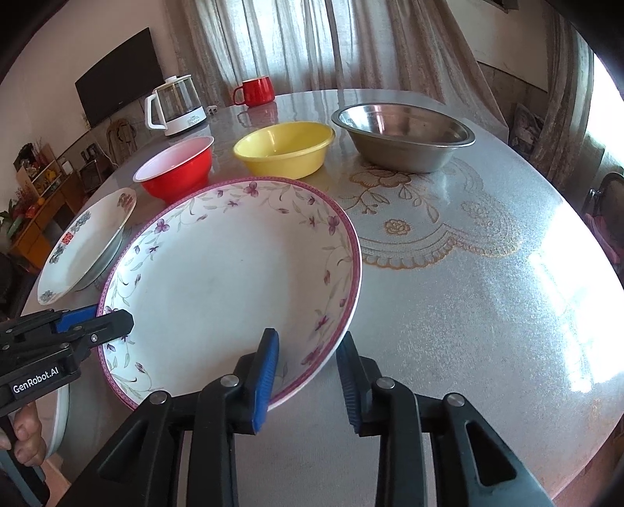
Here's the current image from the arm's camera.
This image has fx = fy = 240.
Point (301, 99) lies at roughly 53.8 cm from the camera.
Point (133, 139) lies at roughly 152.6 cm from the camera.
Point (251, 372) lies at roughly 8.3 cm from the camera.
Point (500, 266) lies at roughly 14.8 cm from the camera.
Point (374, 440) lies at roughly 9.7 cm from the camera.
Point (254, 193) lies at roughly 20.4 cm from the camera.
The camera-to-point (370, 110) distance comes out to 26.2 cm.
